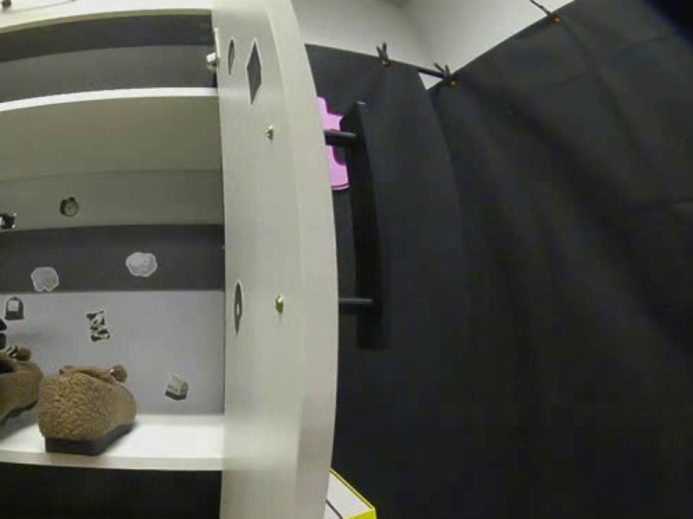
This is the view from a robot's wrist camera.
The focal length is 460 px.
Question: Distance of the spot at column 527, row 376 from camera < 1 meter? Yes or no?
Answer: Yes.

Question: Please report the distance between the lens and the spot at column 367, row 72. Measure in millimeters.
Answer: About 1143 millimeters.

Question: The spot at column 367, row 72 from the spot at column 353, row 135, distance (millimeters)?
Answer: About 1046 millimeters.

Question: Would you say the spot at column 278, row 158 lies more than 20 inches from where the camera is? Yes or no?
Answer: No.

